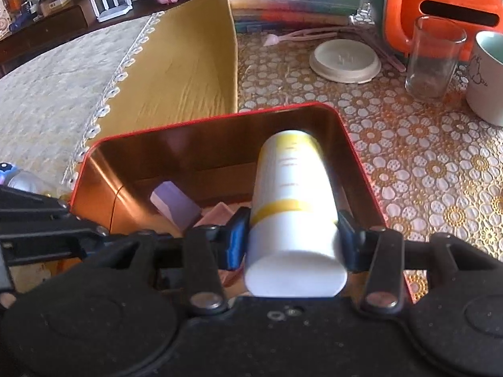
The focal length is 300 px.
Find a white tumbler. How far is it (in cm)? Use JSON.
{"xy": [293, 252], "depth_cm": 9.9}
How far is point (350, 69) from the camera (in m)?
0.32
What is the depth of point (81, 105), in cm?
31.7
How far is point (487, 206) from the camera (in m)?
0.20
